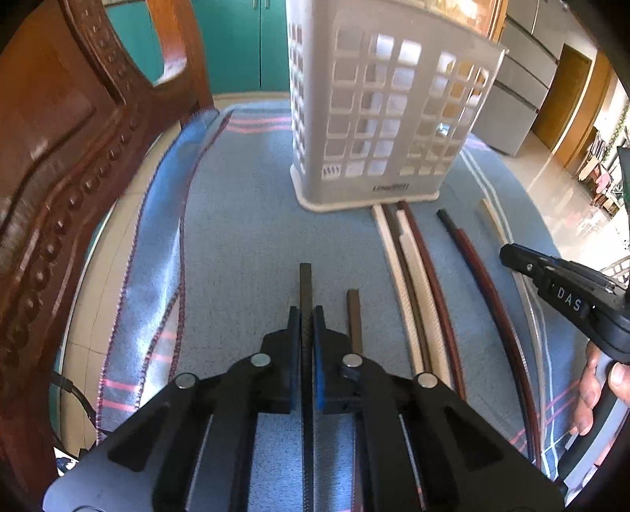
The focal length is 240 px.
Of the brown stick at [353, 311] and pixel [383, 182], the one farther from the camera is pixel [383, 182].
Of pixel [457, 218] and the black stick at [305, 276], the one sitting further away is pixel [457, 218].
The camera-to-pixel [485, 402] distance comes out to 100 millimetres.
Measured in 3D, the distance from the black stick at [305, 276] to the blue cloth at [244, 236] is 52 millimetres.
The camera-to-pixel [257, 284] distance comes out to 145 millimetres.
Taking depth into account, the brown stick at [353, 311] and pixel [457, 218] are 130 millimetres apart.
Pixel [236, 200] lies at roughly 184 millimetres from the camera.
